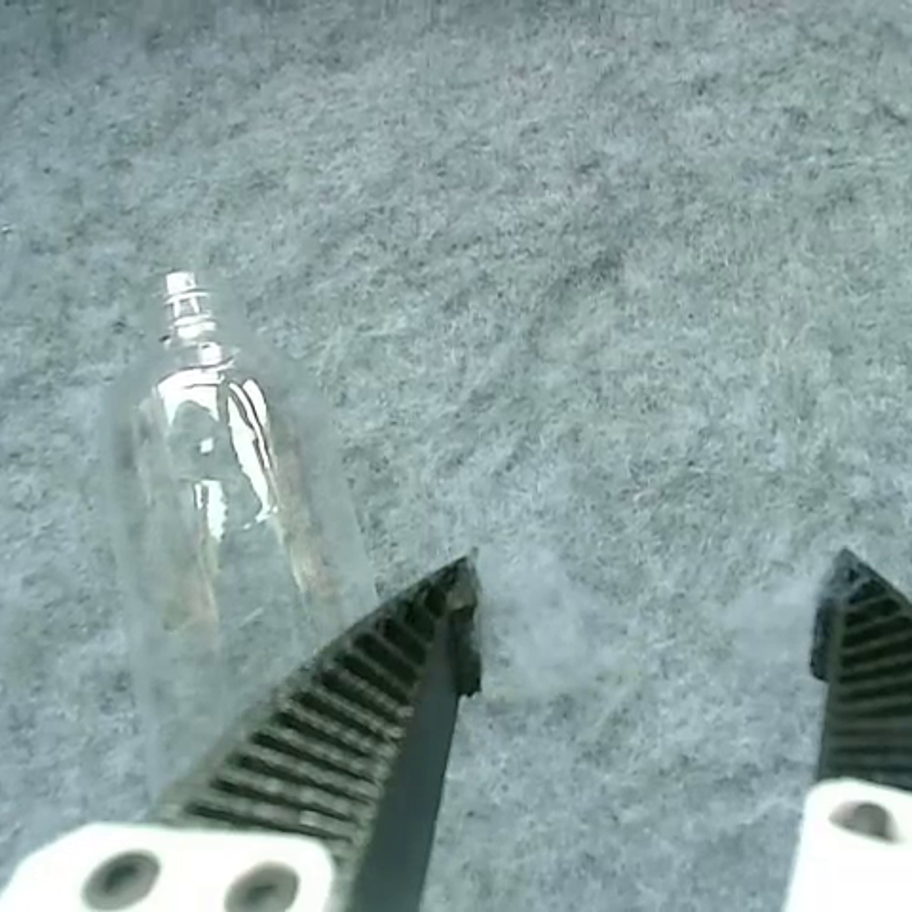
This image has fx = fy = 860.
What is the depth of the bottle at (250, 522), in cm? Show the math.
Physical span: about 5.0 cm
Edge pixels: (115, 541), (352, 508)
Apparent span = sqrt((352 - 115)^2 + (541 - 508)^2) = 239 px
Depth = focal length * physical span / apparent span = 860 * 5.0 / 239 = 18.0 cm
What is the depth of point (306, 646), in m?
0.17
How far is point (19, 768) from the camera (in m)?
0.16
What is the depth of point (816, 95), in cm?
20.3
